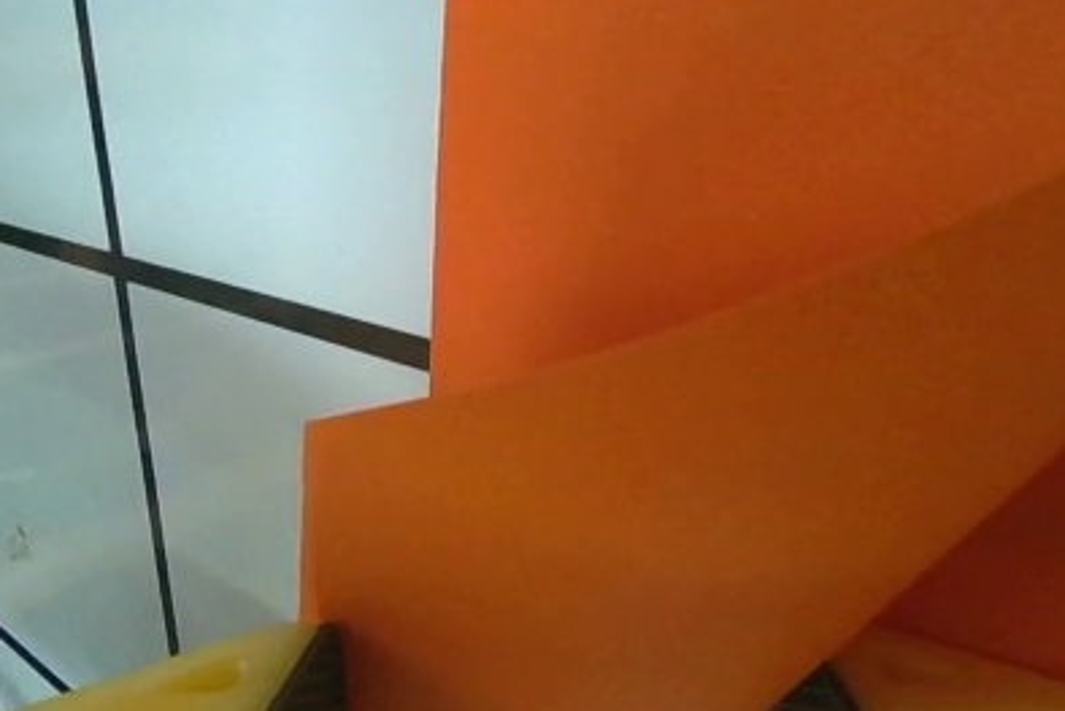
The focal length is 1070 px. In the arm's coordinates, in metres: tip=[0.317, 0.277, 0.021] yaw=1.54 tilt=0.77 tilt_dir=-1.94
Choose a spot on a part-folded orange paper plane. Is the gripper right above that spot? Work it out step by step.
Part-folded orange paper plane: pixel (917, 301)
Spot straight below the gripper: (558, 673)
Offset right in the picture ≈ 0.029 m
Offset up in the picture ≈ 0.038 m
Picture right, in the arm's axes = (cos(yaw), sin(yaw)) = (cos(1.54), sin(1.54)) = (0.031, 1.000)
Picture up, in the arm's axes = (-sin(yaw), cos(yaw)) = (-1.000, 0.031)
Move = offset right · picture right + offset up · picture up = 0.029 · (0.031, 1.000) + 0.038 · (-1.000, 0.031) = (-0.037, 0.030) m
Target = tip + move = (0.317, 0.277) + (-0.037, 0.030) = (0.280, 0.307) m
Length of the move = √((-0.037)² + 0.030²) = 0.048 m
Lined up (within 0.02 m)? 0.048 ≥ 0.02, so no
